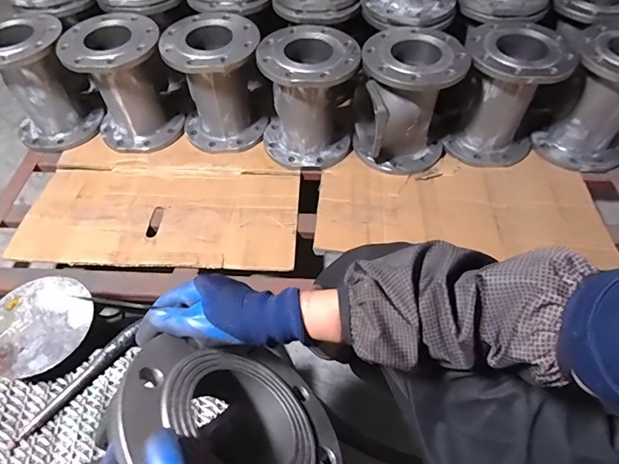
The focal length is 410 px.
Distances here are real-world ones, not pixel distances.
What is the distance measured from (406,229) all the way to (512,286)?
1.791 ft

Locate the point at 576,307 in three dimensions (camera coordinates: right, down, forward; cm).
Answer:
(17.7, 5.0, 28.1)

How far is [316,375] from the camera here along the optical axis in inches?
32.13

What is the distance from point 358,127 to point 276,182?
245mm

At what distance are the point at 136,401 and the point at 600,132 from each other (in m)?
1.078

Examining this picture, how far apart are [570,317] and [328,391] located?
60.0 centimetres

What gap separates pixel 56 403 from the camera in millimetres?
592

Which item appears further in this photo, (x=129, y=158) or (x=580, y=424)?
(x=129, y=158)

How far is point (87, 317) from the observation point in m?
0.636

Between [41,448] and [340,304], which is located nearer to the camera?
[340,304]

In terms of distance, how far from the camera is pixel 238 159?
1.001 m

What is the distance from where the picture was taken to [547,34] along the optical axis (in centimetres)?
88.3

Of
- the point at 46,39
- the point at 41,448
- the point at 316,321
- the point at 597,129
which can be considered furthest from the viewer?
the point at 597,129

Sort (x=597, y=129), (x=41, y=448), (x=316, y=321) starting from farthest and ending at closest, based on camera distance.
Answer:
(x=597, y=129), (x=41, y=448), (x=316, y=321)

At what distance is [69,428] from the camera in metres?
0.580

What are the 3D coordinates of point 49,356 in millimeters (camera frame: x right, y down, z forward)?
(-387, 184, 597)

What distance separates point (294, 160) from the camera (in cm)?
98.4

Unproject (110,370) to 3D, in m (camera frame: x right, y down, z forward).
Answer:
(-0.309, 0.215, 0.626)

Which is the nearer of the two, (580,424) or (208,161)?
(580,424)

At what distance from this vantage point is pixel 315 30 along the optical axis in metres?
0.902

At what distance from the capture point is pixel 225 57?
841 mm

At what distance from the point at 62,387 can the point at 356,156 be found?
2.505ft

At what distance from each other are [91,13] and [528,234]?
1.160m
